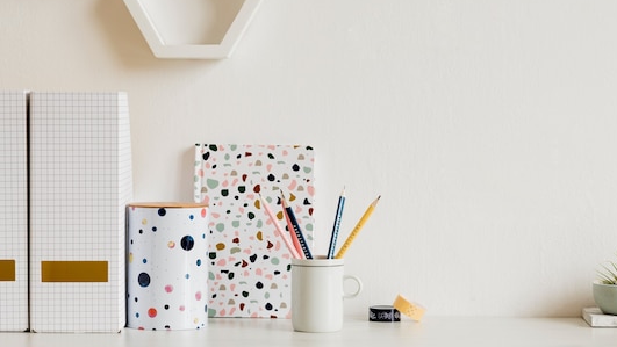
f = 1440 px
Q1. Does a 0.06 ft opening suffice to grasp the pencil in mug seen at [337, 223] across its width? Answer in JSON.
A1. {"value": true}

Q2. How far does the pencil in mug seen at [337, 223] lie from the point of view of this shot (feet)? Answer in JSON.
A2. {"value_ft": 6.0}

